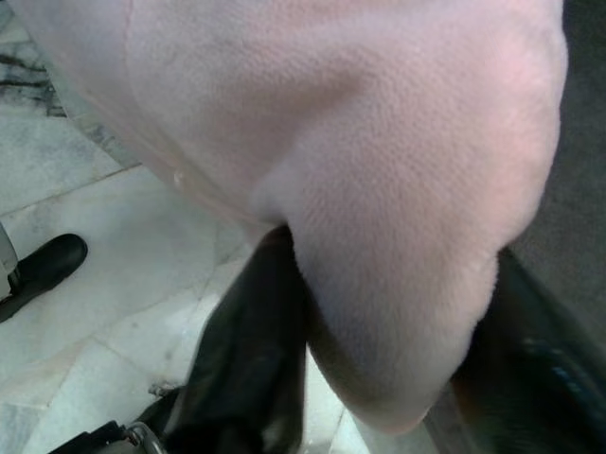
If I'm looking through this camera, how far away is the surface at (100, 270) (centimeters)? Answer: approx. 65.8 centimeters
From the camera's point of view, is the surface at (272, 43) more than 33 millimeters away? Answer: yes
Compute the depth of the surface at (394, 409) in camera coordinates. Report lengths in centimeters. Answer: approx. 6.8 centimeters
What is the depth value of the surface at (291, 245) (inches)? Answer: approx. 2.7 inches
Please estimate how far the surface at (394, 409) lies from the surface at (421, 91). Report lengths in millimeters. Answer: approx. 54 millimeters
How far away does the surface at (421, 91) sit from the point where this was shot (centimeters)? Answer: approx. 5.6 centimeters
